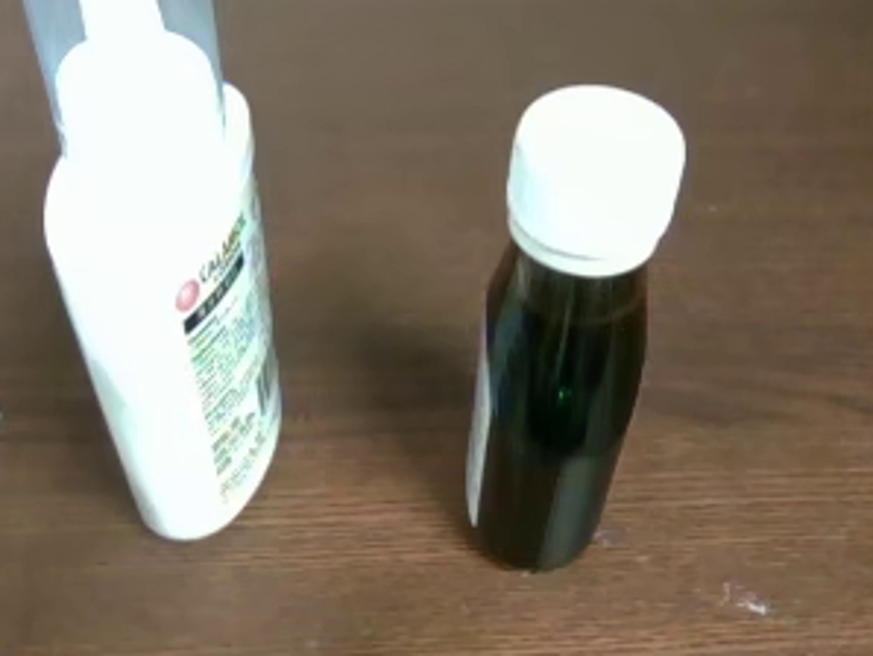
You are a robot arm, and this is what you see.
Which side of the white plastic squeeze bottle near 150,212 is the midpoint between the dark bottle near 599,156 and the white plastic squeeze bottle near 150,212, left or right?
right
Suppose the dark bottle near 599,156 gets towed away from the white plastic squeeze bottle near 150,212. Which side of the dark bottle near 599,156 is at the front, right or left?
right
